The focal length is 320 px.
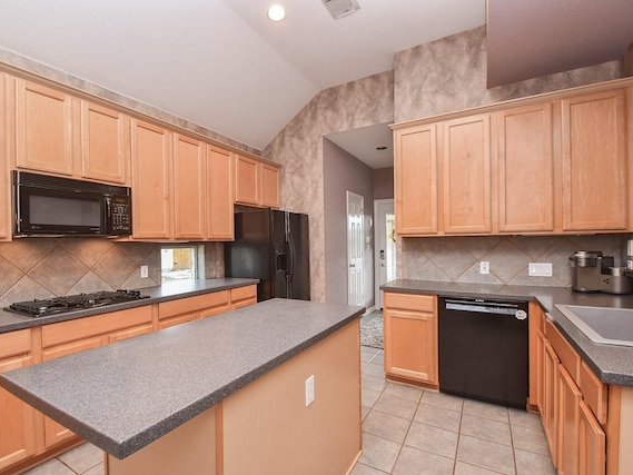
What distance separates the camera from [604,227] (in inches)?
95.9

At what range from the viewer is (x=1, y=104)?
1.90 m

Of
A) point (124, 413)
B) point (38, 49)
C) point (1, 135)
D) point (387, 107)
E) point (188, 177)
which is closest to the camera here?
point (124, 413)

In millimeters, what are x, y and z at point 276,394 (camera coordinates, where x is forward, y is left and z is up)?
(1204, 152, -588)

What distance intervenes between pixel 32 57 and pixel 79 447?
9.08ft

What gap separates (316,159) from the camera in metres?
4.25

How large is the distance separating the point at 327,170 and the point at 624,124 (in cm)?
282

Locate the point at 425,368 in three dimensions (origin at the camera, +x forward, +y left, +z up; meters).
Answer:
(2.77, -0.92, -1.11)

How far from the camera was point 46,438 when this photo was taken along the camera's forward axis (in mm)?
1870

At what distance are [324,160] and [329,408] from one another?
10.6 feet

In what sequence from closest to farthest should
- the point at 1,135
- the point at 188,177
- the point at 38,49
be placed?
1. the point at 1,135
2. the point at 38,49
3. the point at 188,177

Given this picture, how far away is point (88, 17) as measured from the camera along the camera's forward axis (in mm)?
2302

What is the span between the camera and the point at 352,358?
1.84m

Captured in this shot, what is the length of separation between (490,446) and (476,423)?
0.26 metres

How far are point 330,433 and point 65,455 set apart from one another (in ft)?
5.72

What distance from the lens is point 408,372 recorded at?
2.83 m

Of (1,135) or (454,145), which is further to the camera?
(454,145)

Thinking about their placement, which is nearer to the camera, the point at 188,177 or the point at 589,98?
the point at 589,98

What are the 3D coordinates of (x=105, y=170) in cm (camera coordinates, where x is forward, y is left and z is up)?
(247, 166, 52)

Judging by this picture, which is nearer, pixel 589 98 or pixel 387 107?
pixel 589 98

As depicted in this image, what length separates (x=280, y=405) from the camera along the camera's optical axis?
4.03 ft

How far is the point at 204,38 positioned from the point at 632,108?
340 cm

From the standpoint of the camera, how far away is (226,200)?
3.63 metres
